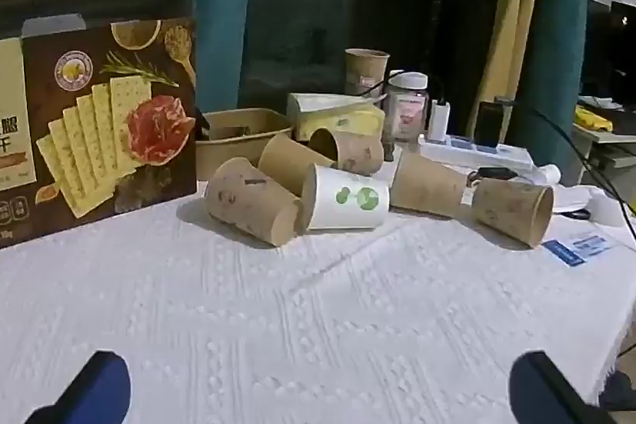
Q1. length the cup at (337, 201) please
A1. 3.6 inches

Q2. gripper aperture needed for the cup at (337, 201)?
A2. 2.3 inches

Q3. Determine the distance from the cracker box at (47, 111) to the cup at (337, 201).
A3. 12.3 inches

